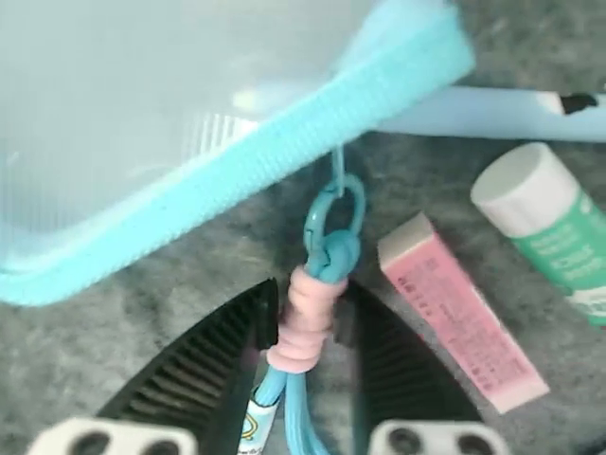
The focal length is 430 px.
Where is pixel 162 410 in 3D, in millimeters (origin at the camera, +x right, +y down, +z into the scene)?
(-28, 35, 81)

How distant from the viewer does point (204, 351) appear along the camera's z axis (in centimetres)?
9.7

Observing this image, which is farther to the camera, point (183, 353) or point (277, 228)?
point (277, 228)

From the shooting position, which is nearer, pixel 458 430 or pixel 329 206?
pixel 458 430

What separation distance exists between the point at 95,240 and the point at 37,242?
0.156 ft

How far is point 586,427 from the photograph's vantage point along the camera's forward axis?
0.461 ft

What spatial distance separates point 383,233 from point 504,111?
1.66 inches

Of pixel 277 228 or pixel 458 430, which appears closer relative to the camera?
pixel 458 430

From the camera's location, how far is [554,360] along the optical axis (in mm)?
132

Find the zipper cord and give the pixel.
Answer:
(332, 243)

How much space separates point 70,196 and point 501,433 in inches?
6.00

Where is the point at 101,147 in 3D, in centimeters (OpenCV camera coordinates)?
(-5.5, -2.1, 11.2)

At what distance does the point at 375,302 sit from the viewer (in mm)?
113

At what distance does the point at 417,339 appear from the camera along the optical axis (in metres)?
0.102

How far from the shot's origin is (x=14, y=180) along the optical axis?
116 millimetres

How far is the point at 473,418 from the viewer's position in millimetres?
81

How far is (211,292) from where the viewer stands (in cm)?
12.6

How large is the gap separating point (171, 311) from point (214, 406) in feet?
0.172
